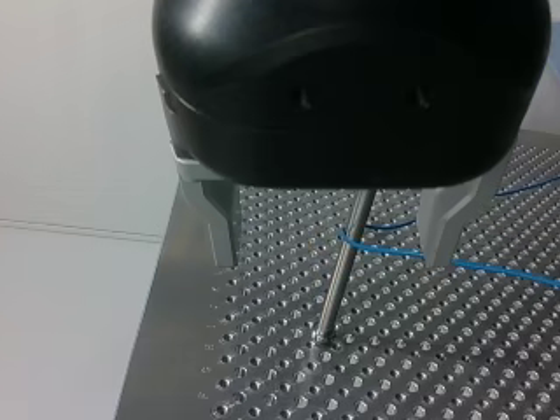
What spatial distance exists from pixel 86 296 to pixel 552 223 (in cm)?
105.8

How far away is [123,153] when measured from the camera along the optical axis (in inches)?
53.38

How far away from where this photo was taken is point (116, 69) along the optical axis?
1230mm

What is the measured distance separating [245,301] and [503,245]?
0.287m

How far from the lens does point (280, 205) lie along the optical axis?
53.6 cm

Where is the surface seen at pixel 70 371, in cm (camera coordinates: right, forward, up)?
(-43.4, 111.0, -33.7)

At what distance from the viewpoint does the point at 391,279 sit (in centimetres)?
46.4

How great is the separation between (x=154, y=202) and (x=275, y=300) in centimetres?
108.0

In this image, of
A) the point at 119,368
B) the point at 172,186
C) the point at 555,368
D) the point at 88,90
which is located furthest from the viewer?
the point at 172,186

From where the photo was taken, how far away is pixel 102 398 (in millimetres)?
1069

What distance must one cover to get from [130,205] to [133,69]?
38.3cm

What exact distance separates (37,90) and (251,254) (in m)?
1.004

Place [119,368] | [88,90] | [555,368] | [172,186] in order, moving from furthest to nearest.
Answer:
[172,186] > [88,90] > [119,368] > [555,368]

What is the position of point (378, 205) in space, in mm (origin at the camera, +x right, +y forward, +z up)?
(106, 568, 5)

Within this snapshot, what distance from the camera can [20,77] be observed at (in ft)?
4.057

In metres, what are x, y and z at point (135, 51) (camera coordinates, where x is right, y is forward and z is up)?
(-0.321, 1.208, 0.352)

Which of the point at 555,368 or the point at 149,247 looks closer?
the point at 555,368

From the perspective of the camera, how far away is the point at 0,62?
3.985 ft

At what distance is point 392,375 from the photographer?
0.378 meters

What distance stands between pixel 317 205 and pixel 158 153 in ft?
2.931

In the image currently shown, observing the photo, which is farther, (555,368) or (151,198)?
(151,198)

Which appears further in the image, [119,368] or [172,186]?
[172,186]

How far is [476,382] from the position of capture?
15.07 inches
